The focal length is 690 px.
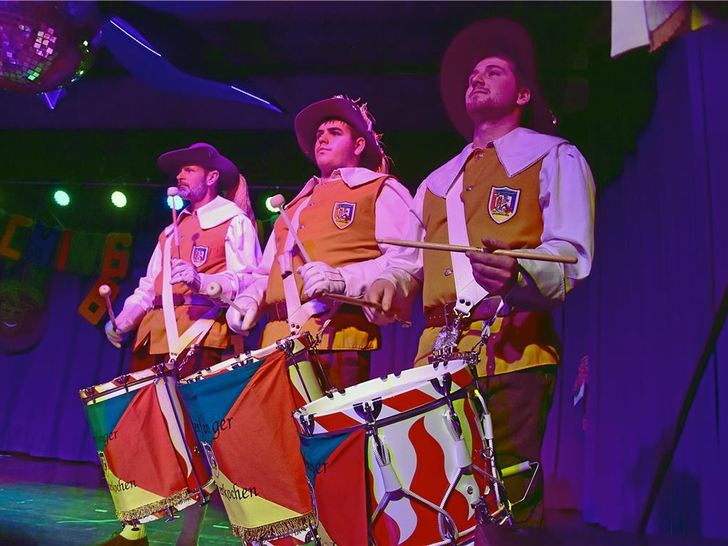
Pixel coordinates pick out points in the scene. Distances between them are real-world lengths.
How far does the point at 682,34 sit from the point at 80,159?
161 inches

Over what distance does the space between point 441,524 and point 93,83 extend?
3.90 m

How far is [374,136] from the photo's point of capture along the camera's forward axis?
237 cm

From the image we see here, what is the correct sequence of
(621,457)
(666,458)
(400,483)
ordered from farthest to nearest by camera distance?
(621,457) → (666,458) → (400,483)

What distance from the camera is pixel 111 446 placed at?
2.22 metres

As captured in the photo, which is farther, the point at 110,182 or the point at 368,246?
the point at 110,182

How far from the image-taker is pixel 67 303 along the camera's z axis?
5.99 m

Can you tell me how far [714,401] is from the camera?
2229 mm

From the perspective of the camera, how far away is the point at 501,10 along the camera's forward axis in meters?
3.04

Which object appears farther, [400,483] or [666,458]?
[666,458]

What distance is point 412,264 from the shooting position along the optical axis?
1.90 m

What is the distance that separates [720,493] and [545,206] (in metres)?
1.23

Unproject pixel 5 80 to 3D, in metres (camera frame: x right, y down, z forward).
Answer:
(-1.11, -0.59, 2.15)

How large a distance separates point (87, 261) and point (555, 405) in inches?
157

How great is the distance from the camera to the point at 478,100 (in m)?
1.86

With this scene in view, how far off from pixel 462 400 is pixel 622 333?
2.20 metres

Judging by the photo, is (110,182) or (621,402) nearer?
(621,402)

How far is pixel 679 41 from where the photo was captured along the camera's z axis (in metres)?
2.42

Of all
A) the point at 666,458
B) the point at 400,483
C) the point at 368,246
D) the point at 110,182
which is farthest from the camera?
the point at 110,182

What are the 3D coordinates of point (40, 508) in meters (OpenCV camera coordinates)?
(-1.44, 1.05, 3.11)

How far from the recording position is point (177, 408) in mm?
2275

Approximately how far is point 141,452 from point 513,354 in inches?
50.2

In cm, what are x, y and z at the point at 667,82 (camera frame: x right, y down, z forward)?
(114, -72, 260)
